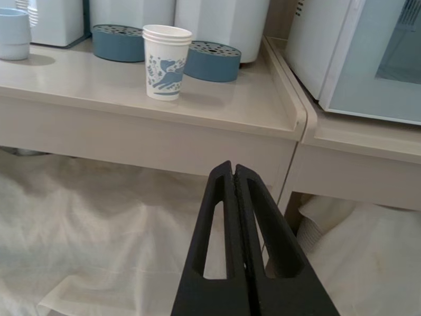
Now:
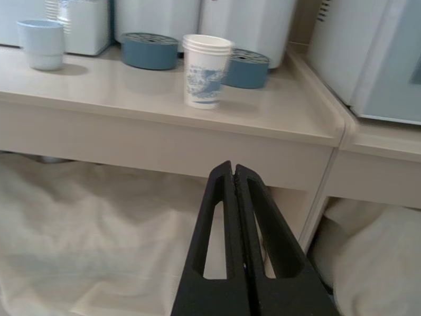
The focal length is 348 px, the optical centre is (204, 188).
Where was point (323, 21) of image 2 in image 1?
[299, 15]
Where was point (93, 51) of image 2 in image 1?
[64, 42]
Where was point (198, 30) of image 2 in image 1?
[173, 23]
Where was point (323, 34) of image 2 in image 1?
[299, 28]
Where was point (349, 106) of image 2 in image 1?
[317, 100]
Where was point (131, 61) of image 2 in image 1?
[100, 52]
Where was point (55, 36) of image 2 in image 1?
[19, 25]
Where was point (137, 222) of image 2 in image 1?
[107, 215]
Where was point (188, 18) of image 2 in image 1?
[162, 11]
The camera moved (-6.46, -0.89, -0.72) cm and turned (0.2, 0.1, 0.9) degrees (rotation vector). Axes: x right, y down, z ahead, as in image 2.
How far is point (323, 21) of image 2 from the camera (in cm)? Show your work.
Same point in image 1: (299, 15)
Lens distortion: small
Without the rotation = (299, 15) rotated by (-0.2, -0.1, -0.9) degrees = (295, 15)
Parallax in x = 295 − 323 = -28 px
Pixels from centre = 295 − 204 = 91 px
Depth = (focal length × move right − pixels from centre × move ahead) / parallax = (348 × (-6.46) − 91 × (-0.72)) / (-28) = (-2248.08 − (-65.52)) / (-28) = -2182.56 / (-28) = 77.9 cm
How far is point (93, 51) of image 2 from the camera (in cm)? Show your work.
Same point in image 1: (64, 42)
Lens distortion: small
Without the rotation = (64, 42) rotated by (-0.2, -0.1, -0.9) degrees = (61, 46)
Parallax in x = 61 − 93 = -32 px
Pixels from centre = 61 − 204 = -143 px
Depth = (focal length × move right − pixels from centre × move ahead) / parallax = (348 × (-6.46) − (-143) × (-0.72)) / (-32) = (-2248.08 − 102.96) / (-32) = -2351.04 / (-32) = 73.5 cm
